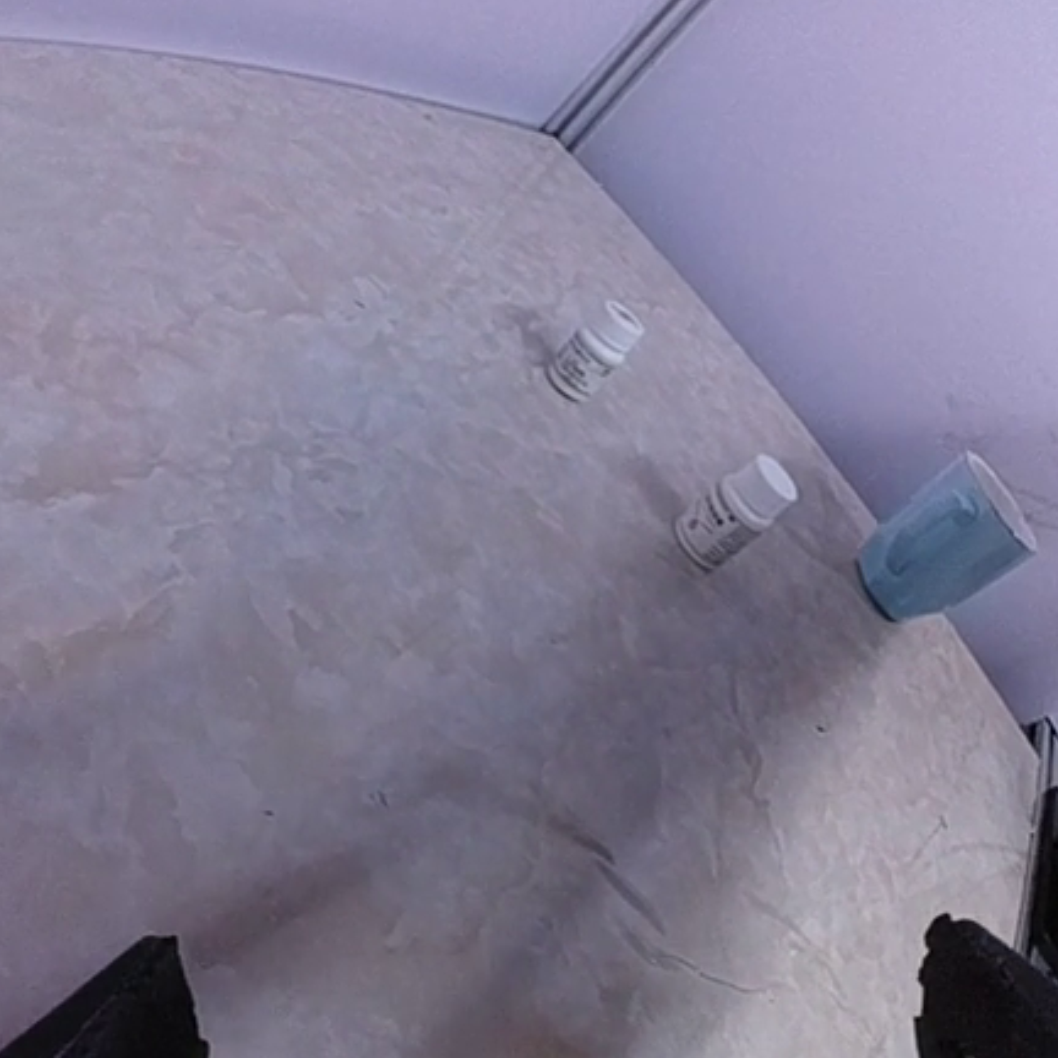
Q1. Suppose the blue mug at x=961, y=535 is centered in the frame; which way should the camera turn to center the small white bottle at x=726, y=520 instead, left or right?
A1. Left

Q2. For a viewer looking at a mirror reflection of this photo, which item sits on the right-hand side, the blue mug at x=961, y=535 or the small white bottle at x=726, y=520?
A2. The small white bottle

